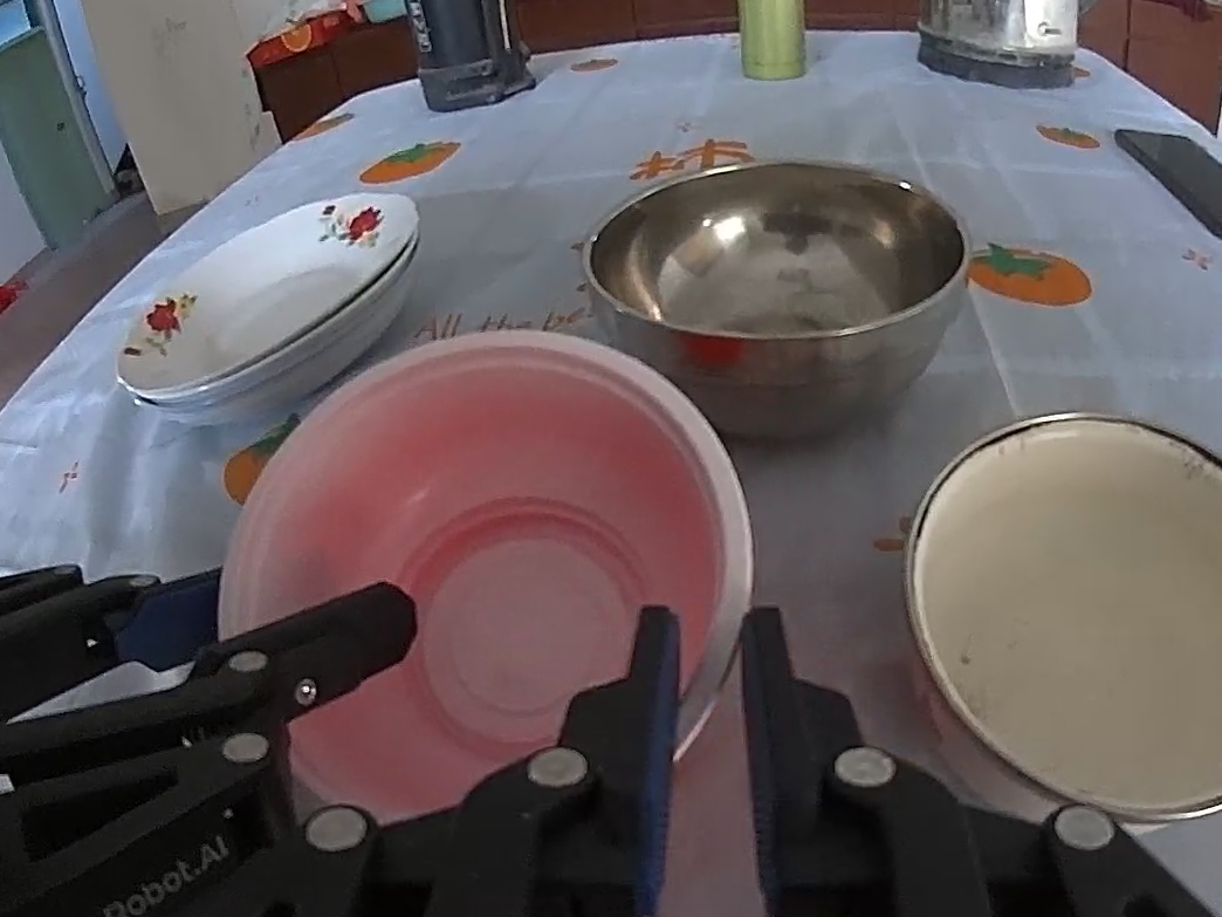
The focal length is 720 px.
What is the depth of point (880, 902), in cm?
6.2
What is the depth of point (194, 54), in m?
2.43
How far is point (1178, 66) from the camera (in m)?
1.72
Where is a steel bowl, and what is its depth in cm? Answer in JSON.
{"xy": [790, 295], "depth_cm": 24.9}
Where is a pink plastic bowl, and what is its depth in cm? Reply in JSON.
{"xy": [536, 486], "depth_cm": 17.8}
